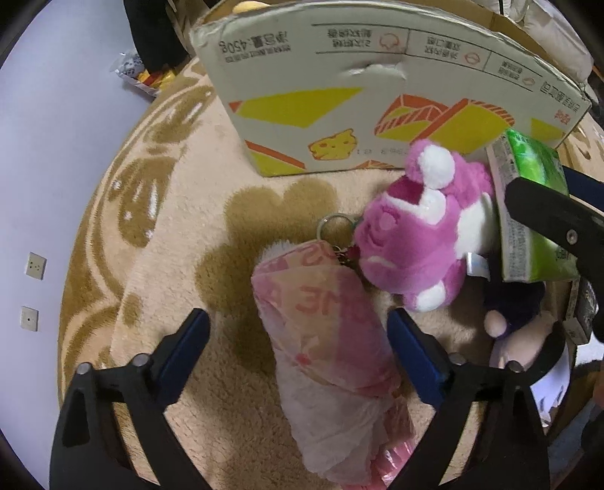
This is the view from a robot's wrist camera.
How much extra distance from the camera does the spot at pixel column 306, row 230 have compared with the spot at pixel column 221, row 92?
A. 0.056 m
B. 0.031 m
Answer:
A.
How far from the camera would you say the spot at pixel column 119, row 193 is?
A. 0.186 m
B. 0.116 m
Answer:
A.
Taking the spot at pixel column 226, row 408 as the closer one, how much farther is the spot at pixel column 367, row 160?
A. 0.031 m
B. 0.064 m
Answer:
A.
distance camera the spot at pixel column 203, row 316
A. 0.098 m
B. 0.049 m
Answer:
A.
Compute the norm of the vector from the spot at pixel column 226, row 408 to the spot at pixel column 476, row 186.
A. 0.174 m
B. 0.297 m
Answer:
A.
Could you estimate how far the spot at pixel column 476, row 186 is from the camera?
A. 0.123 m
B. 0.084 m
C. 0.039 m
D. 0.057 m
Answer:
B.
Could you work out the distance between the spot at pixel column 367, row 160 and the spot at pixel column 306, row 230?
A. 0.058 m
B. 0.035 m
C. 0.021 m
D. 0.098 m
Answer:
A.
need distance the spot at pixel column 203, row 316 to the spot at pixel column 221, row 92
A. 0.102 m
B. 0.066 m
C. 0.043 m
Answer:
A.
